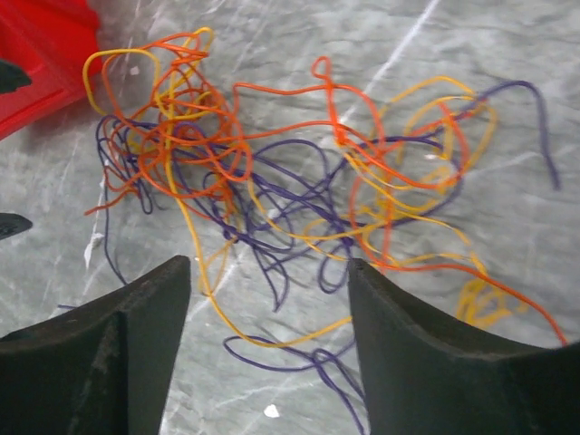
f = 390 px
Distance of the spot at (x=262, y=207) from the lens? Answer in a sentence.
From the viewpoint of this photo, the spot at (x=262, y=207) is 240mm away.
what is distance between the spot at (x=262, y=207) and the spot at (x=179, y=318)
Answer in a sentence.
The spot at (x=262, y=207) and the spot at (x=179, y=318) sit about 116mm from each other.
Estimate the true distance between the spot at (x=370, y=382) and the spot at (x=519, y=349). Answer in a sentence.
A straight line from the spot at (x=370, y=382) to the spot at (x=519, y=349) would be 56mm long.
